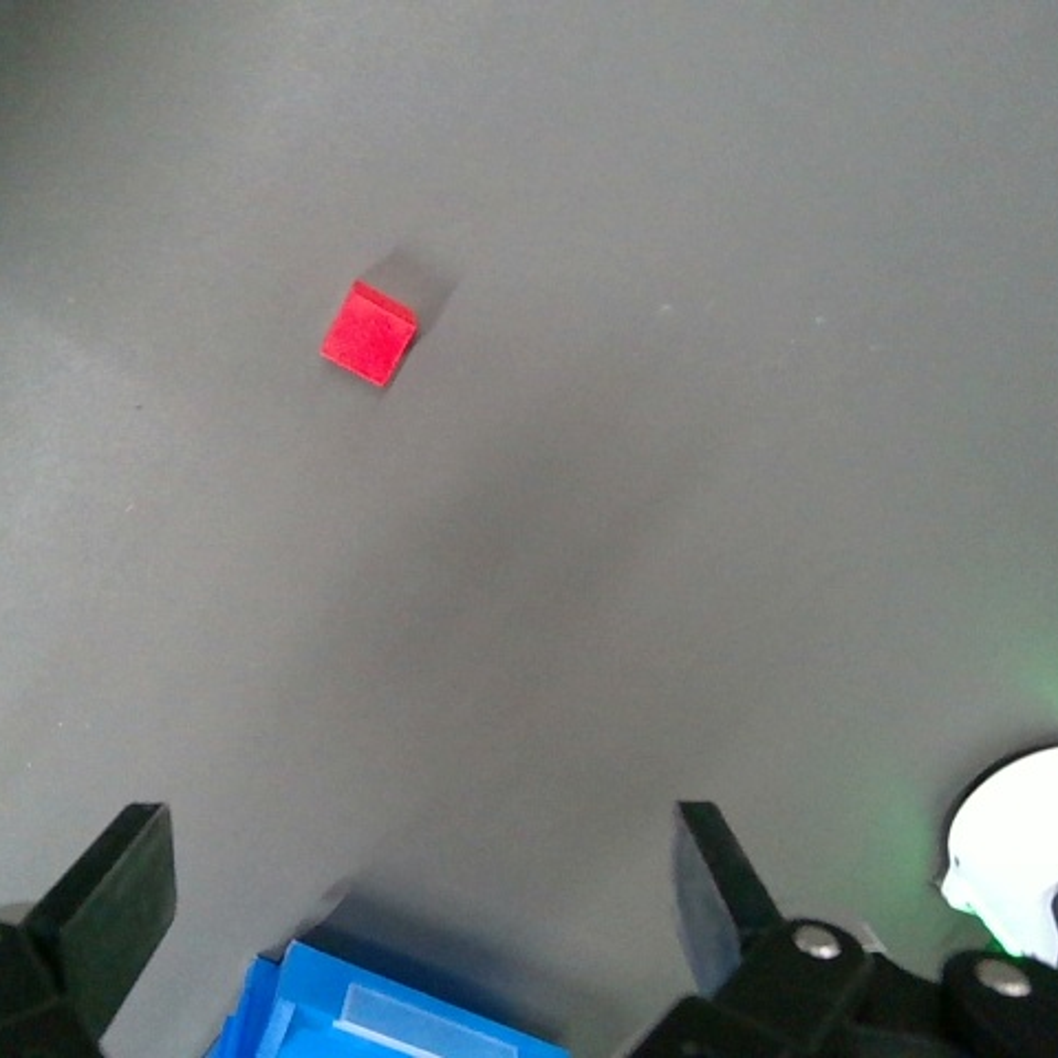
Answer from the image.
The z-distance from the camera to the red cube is 417 mm.
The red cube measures 35 mm across.
